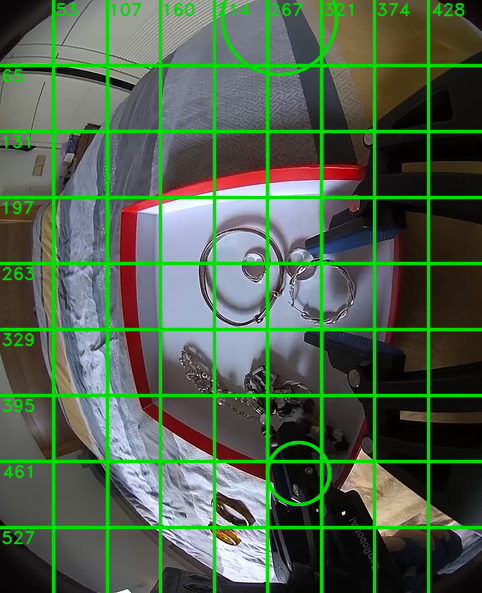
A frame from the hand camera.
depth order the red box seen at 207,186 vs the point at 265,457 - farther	The point at 265,457.
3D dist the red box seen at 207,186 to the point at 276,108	81 millimeters.
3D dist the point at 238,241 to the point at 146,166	175 millimeters.
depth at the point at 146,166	223 millimeters.
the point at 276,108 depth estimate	124 millimeters.
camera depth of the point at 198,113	166 millimeters.
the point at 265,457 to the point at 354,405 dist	86 millimeters.
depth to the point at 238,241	159 millimeters.
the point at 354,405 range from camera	126 millimeters.
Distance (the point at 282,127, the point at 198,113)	102 millimeters.
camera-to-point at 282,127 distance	125 millimeters.
